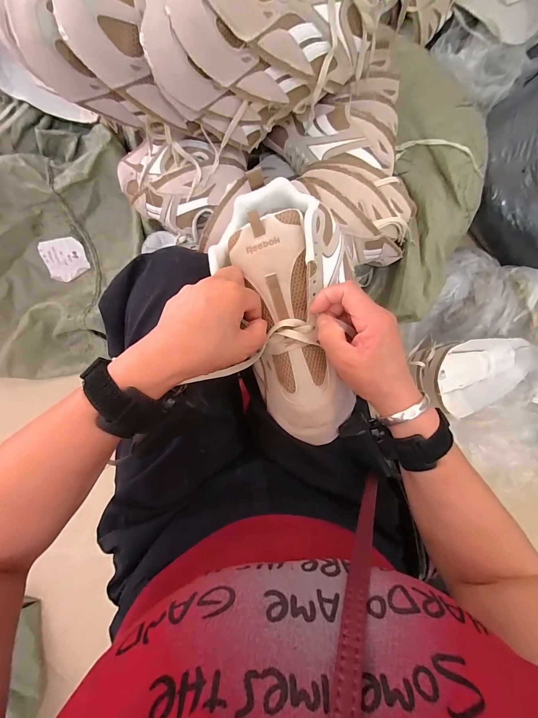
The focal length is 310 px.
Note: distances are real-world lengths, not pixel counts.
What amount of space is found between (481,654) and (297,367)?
0.22m

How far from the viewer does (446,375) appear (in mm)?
713

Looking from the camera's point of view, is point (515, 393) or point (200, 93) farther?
point (515, 393)

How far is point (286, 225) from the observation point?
29.2cm

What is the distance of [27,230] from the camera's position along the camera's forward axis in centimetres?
69.1

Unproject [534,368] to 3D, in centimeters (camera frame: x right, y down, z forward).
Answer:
(58.5, 2.1, 69.2)

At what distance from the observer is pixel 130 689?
0.14m

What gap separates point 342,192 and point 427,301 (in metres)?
0.27

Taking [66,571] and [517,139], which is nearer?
[517,139]

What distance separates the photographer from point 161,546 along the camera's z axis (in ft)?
1.06

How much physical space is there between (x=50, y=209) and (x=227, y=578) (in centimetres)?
81.4

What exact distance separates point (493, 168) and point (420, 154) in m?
0.23

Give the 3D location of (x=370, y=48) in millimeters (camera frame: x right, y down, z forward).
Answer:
(129, -397, 401)

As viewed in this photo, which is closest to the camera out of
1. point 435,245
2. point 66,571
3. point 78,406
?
point 78,406

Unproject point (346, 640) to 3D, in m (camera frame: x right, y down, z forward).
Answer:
(0.040, 0.145, 0.162)

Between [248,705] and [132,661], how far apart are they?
5.7 centimetres

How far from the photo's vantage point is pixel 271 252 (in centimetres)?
29.7

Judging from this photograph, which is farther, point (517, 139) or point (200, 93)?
point (517, 139)

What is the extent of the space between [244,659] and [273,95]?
0.53 m

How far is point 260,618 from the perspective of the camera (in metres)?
0.16

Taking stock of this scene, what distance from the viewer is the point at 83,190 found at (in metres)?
0.66

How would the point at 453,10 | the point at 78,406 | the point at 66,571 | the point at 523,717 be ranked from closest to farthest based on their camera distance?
the point at 523,717 → the point at 78,406 → the point at 453,10 → the point at 66,571

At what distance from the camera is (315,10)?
339mm
